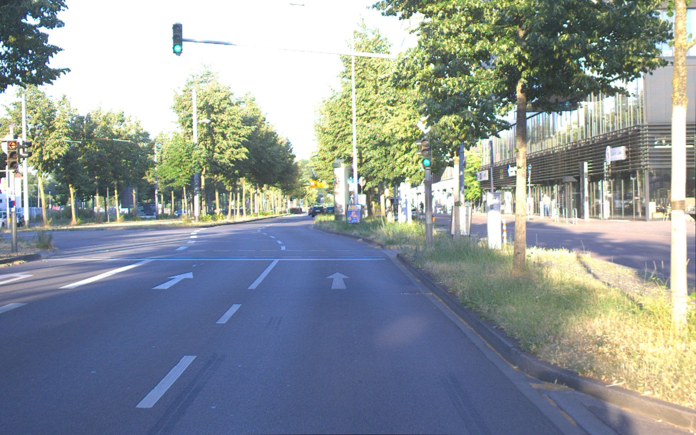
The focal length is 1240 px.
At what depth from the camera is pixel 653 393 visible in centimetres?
882

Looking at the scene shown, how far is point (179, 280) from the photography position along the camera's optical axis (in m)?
22.6

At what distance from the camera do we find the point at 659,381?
9012 millimetres

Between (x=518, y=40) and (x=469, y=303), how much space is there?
18.2ft

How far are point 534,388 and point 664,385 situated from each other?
1.45 metres

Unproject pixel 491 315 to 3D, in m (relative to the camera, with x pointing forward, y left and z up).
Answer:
(14.40, -1.69, -1.18)

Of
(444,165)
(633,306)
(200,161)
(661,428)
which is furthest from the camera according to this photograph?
(200,161)

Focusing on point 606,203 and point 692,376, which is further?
point 606,203

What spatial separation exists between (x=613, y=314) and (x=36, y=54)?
21.9m

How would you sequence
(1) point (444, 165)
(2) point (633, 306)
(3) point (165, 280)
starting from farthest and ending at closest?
(1) point (444, 165) → (3) point (165, 280) → (2) point (633, 306)

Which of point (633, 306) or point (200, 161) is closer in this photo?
point (633, 306)

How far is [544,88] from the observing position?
72.9 feet

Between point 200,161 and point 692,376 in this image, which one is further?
point 200,161

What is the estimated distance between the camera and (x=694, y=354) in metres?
10.5

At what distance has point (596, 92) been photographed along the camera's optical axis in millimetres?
21957

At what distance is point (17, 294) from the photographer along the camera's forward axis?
754 inches

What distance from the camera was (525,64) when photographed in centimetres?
1933

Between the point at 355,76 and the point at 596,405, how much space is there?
5812cm

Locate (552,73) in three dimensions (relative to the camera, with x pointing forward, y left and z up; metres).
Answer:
(19.48, -3.24, 2.18)

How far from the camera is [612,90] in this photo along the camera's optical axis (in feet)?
65.8

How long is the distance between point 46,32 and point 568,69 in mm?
14215

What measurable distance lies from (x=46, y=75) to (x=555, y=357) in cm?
2430

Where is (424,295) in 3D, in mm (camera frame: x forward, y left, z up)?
(19282, -1228, -1272)
